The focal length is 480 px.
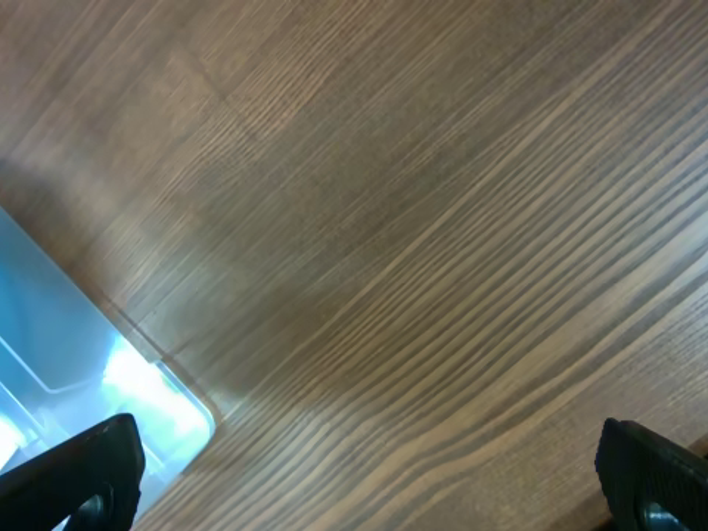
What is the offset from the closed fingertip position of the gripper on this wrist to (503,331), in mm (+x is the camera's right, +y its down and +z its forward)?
(95, 9, 220)

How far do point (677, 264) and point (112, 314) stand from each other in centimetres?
40.6

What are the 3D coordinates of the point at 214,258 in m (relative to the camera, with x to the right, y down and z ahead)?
(-0.102, -0.005, 0.360)

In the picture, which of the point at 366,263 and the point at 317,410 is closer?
the point at 366,263

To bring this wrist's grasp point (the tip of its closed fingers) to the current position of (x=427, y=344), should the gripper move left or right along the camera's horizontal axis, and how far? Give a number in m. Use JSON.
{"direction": "right", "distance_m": 0.045}

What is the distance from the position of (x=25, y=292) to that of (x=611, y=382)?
1.356ft

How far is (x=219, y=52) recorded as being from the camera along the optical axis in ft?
1.120

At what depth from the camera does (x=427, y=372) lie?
330 mm

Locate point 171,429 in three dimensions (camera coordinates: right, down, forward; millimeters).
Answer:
(-129, 118, 350)

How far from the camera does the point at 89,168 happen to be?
1.240 ft

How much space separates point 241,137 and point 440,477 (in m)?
0.280

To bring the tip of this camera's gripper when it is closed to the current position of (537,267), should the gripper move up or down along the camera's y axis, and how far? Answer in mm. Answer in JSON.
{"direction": "up", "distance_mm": 33}

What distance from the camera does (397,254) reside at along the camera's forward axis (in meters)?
0.326

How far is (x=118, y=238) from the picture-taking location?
14.88 inches

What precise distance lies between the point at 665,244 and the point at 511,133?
0.118m

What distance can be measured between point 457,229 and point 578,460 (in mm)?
176

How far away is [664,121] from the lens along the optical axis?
0.277 m

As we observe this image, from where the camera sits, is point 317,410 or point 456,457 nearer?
point 456,457

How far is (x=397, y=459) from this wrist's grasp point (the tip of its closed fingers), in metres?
0.271

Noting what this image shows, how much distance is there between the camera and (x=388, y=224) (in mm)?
325

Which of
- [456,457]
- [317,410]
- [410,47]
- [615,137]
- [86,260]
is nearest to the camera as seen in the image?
[615,137]

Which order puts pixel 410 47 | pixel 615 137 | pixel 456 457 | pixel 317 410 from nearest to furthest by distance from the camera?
pixel 615 137
pixel 410 47
pixel 456 457
pixel 317 410

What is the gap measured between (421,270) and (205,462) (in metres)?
0.230

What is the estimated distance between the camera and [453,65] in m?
0.303

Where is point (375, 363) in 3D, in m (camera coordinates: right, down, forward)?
(0.016, 0.069, 0.339)

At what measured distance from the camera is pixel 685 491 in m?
0.068

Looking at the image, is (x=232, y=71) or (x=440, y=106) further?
(x=232, y=71)
